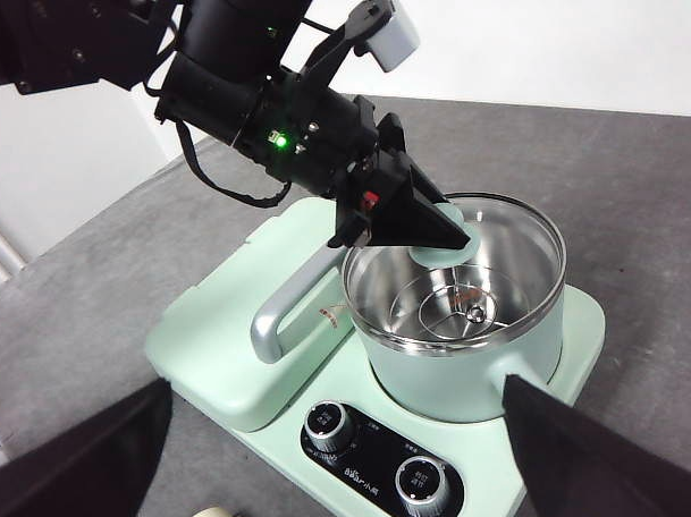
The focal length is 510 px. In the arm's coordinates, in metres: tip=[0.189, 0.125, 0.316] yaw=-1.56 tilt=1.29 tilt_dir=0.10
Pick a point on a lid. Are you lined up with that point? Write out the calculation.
Lid: at (475, 303)
Where the gripper would land if lowered straight down: below the picture
Gap right in the picture ≈ 0.052 m
Gap up in the picture ≈ 0.209 m
Picture right, in the arm's axes = (cos(yaw), sin(yaw)) = (cos(-1.56), sin(-1.56)) = (0.011, -1.000)
Picture up, in the arm's axes = (-sin(yaw), cos(yaw)) = (1.000, 0.011)
Move = gap right · picture right + gap up · picture up = 0.052 · (0.011, -1.000) + 0.209 · (1.000, 0.011) = (0.210, -0.050) m
New position = tip + move = (0.189, 0.125) + (0.210, -0.050) = (0.399, 0.075) m
Length of the move = √(0.210² + (-0.050)²) = 0.216 m
Lined up (within 0.02 m)? 0.216 ≥ 0.02, so no
